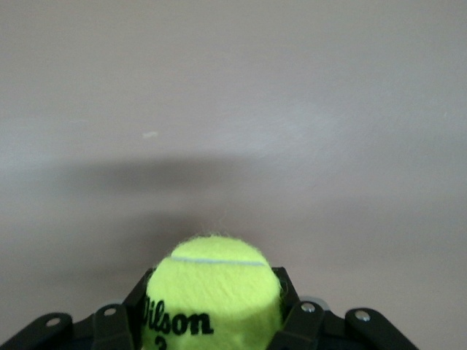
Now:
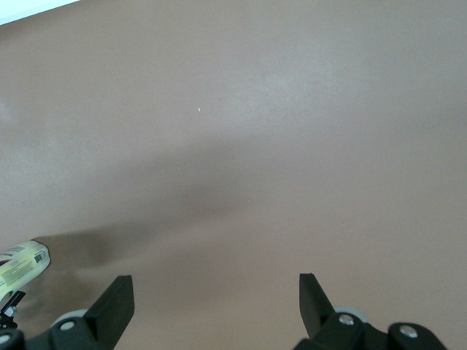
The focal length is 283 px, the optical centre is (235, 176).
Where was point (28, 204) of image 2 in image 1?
out of view
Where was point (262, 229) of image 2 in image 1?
out of view
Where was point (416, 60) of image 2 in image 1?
out of view
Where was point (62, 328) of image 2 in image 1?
on the gripper
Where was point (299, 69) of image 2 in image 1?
[358, 101]
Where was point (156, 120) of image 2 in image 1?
[55, 134]
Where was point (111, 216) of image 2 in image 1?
out of view
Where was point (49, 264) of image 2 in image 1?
out of view
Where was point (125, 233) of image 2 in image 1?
out of view
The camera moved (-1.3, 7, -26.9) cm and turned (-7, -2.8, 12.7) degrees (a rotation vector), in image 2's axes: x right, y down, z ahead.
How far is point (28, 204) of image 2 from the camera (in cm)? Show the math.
Match in image 1: out of view, so can't triangulate
Estimated depth ~ 55.8 cm
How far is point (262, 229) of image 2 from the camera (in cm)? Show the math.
Match in image 1: out of view, so can't triangulate
Estimated depth ~ 56.8 cm
